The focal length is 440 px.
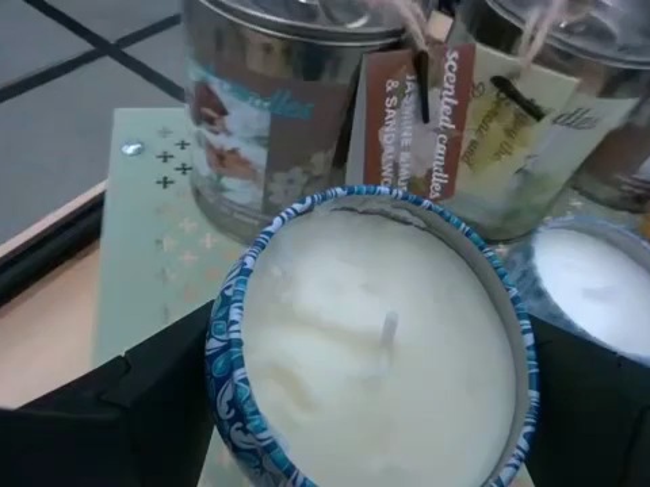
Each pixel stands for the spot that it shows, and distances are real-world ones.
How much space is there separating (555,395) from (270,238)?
0.061 metres

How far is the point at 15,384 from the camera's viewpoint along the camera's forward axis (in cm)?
27.5

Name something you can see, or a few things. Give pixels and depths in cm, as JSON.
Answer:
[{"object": "candle", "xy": [375, 341], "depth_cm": 9.0}]

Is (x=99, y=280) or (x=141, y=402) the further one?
(x=99, y=280)

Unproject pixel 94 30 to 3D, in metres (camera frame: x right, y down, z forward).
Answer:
(-1.060, -0.979, 1.984)

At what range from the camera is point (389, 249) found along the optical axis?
0.328 feet

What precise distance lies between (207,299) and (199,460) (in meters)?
0.086

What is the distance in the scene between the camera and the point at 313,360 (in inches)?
3.38

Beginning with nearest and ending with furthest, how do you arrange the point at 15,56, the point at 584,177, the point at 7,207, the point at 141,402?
the point at 141,402 → the point at 584,177 → the point at 7,207 → the point at 15,56

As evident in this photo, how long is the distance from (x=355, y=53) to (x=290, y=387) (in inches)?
3.50

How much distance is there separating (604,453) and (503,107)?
10.4cm

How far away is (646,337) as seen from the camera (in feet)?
0.489

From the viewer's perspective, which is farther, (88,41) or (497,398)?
(88,41)

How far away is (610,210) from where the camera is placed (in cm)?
23.3

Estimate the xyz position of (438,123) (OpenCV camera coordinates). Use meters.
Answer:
(0.034, -0.036, 0.134)

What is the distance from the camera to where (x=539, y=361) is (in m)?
0.081

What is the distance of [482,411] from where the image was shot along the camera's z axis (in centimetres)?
8.3

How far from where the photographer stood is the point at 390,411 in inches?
3.28
